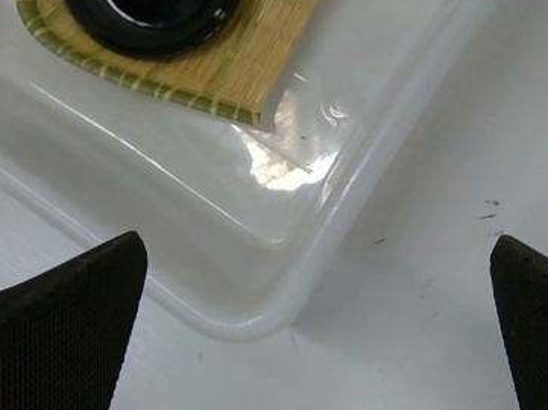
<question>Depth estimate for the spot at <169, 316>, please. No need to be exact. Answer in a sentence.</question>
<answer>Relative to the camera, the spot at <169, 316> sits at a depth of 18 in.</answer>
<question>How far away does the spot at <223, 357> sit from the point where this was shot? No need to be exact. Answer in a sentence.</question>
<answer>From the viewpoint of this photo, the spot at <223, 357> is 18 in away.</answer>
<question>Distance of the spot at <498, 123> from camera < 30 in? Write 1 for yes and 0 for no.</question>
<answer>1</answer>
<question>From the camera, how far is the spot at <507, 190>? No need to be exact. Answer in a sentence.</question>
<answer>The image puts the spot at <507, 190> at a depth of 17 in.</answer>
<question>Next, the distance between the spot at <223, 357> and the spot at <498, 123>. No need to be exact. Answer in a sentence.</question>
<answer>The real-world distance between the spot at <223, 357> and the spot at <498, 123> is approximately 11 in.</answer>
<question>If I'm looking through this camera, how far away is the spot at <223, 225>? No need to be exact. Answer in a sentence.</question>
<answer>The camera sees the spot at <223, 225> at a depth of 18 in.</answer>
<question>Report the depth value at the spot at <157, 312>. No need to be exact. Answer in a sentence.</question>
<answer>Measured from the camera, the spot at <157, 312> is 19 in away.</answer>
